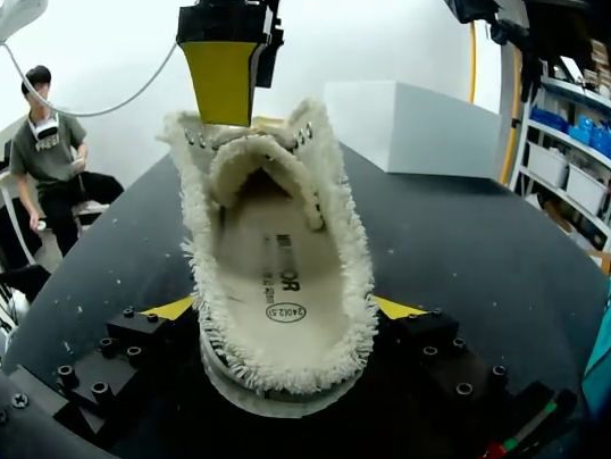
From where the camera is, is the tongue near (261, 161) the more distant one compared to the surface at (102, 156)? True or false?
false
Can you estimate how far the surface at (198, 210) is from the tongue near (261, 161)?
around 0.05 metres
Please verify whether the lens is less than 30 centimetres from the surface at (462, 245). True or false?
true
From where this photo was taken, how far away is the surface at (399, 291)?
around 0.15 metres
